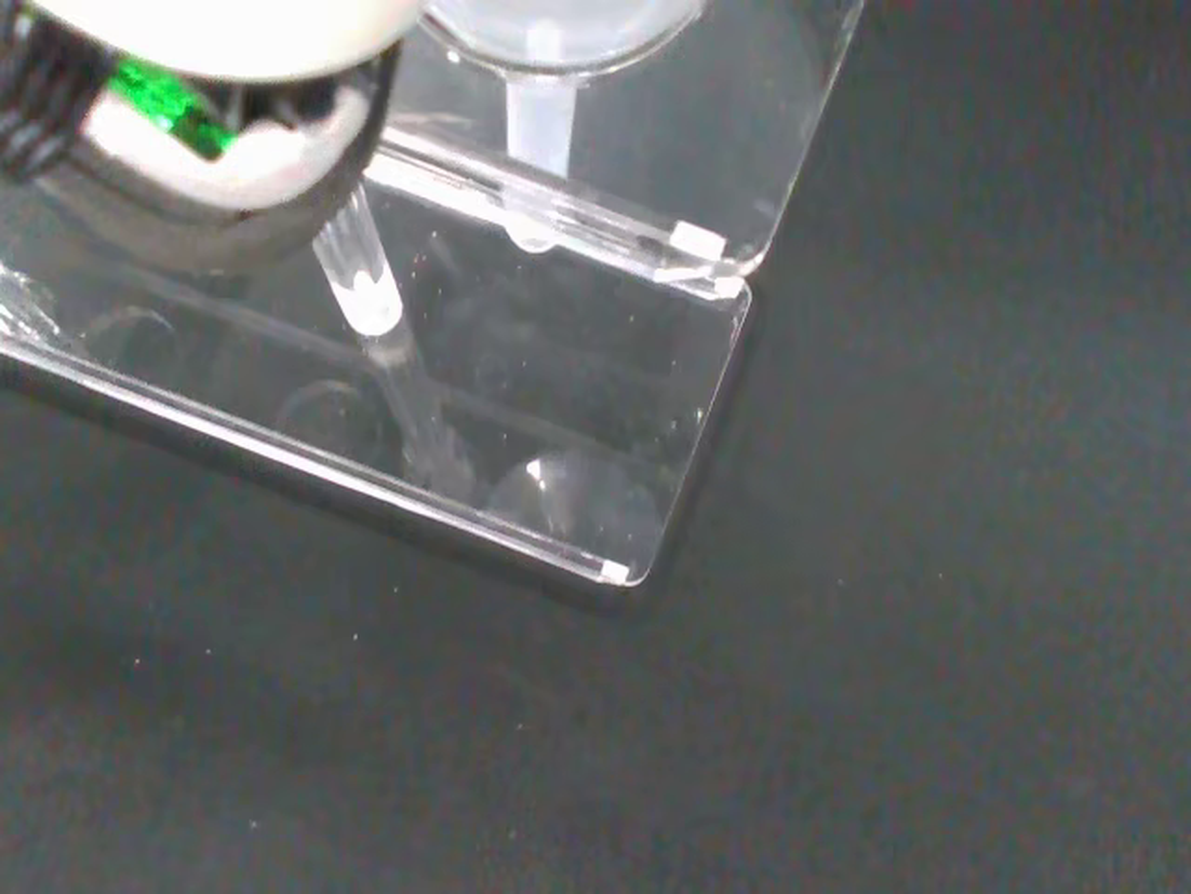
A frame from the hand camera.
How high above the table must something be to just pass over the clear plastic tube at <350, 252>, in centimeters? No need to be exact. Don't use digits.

six centimetres

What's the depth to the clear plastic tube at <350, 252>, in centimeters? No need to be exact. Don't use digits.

twenty-eight centimetres

